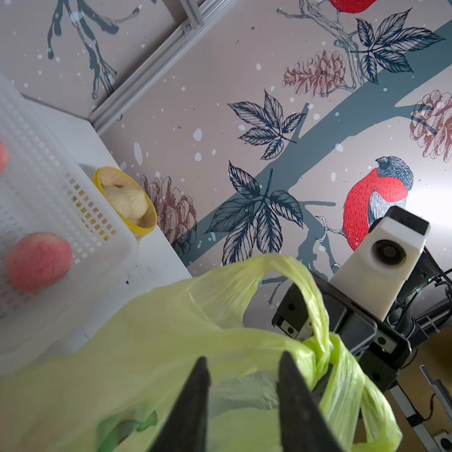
Which way should the camera pan to bring the wrinkled orange-red peach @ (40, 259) to the middle of the frame: left or right? -> left
To push the wrinkled orange-red peach off the nearer of the photo's left and right edges, which side of it do I poke, right or left? -> right
